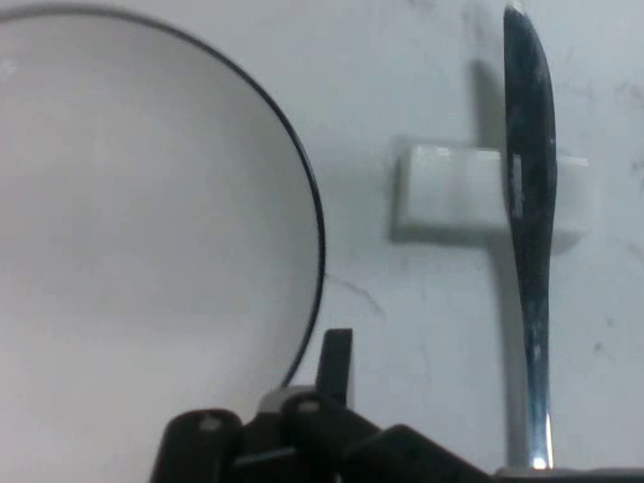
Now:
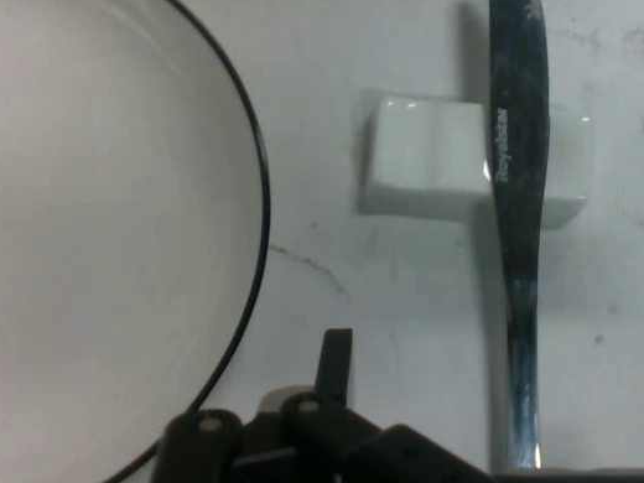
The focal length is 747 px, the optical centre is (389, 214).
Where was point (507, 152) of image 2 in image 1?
[521, 192]
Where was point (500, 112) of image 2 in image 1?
[515, 156]
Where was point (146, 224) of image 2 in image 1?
[210, 255]
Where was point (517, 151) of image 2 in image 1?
[529, 190]
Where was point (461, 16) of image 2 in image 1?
[475, 73]
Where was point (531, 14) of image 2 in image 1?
[541, 77]
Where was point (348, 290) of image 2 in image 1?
[385, 310]
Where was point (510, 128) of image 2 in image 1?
[525, 172]
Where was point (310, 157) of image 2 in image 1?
[349, 195]
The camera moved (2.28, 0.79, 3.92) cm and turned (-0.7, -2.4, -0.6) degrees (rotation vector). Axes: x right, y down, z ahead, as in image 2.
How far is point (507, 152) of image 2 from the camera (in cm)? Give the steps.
In image 1: (521, 192)
Lens distortion: small
With the camera's turn undone = (521, 192) rotated by (0.7, 2.4, 0.6) degrees = (554, 184)
Shift in x = 554 − 507 = 47 px
Pixels from centre = 554 − 389 = 165 px
Depth = (focal length × move right − pixels from centre × move ahead) ÷ shift = (747 × 2.28 − 165 × 3.92) ÷ 47 = (1703.16 − 646.8) ÷ 47 = 1056.36 ÷ 47 = 22.5 cm
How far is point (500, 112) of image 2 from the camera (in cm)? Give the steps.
In image 1: (515, 156)
Lens distortion: small
With the camera's turn undone = (515, 156) rotated by (0.7, 2.4, 0.6) degrees = (548, 148)
Shift in x = 548 − 500 = 48 px
Pixels from centre = 548 − 389 = 159 px
Depth = (focal length × move right − pixels from centre × move ahead) ÷ shift = (747 × 2.28 − 159 × 3.92) ÷ 48 = (1703.16 − 623.28) ÷ 48 = 1079.88 ÷ 48 = 22.5 cm
